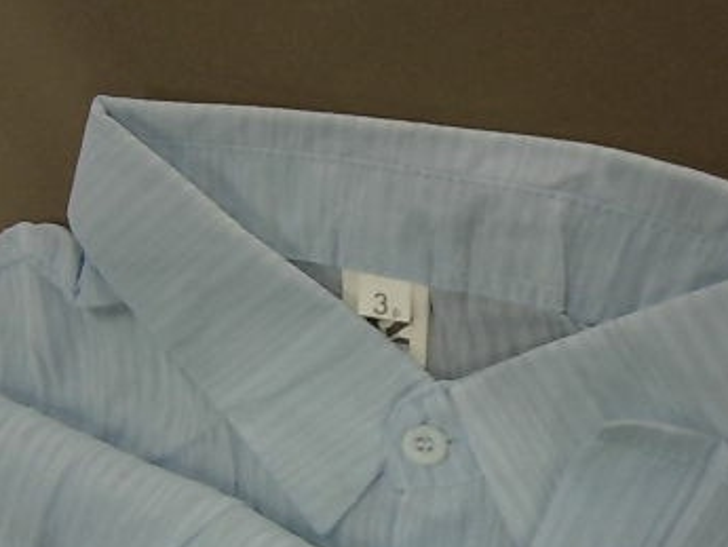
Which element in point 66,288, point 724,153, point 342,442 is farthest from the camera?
point 66,288

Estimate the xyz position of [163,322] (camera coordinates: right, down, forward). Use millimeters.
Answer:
(-55, 13, 272)

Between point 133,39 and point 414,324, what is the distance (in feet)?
0.362

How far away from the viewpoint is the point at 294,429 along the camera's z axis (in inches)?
10.28

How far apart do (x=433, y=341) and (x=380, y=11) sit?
8.5 centimetres

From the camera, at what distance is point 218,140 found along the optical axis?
26.5cm

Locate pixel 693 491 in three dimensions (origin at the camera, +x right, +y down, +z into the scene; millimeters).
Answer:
(78, 51, 227)

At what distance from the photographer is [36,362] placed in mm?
297

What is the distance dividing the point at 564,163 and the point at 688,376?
0.059 meters

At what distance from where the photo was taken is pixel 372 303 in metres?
0.259

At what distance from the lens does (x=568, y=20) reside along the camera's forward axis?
0.232m

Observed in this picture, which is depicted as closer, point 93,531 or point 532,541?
point 532,541

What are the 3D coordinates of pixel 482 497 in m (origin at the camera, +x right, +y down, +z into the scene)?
(0.030, 0.057, 0.247)

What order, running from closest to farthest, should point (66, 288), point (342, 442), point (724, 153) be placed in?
point (724, 153), point (342, 442), point (66, 288)

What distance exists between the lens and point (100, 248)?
278 mm

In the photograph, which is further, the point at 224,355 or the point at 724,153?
the point at 224,355

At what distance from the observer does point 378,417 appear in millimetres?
254

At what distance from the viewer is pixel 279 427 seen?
0.263m

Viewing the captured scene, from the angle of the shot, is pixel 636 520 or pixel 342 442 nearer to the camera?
pixel 636 520

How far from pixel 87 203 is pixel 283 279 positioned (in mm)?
62

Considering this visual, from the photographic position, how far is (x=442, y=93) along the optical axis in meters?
0.246

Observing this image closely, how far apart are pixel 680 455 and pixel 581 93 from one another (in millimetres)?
89

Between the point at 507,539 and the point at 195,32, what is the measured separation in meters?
0.157
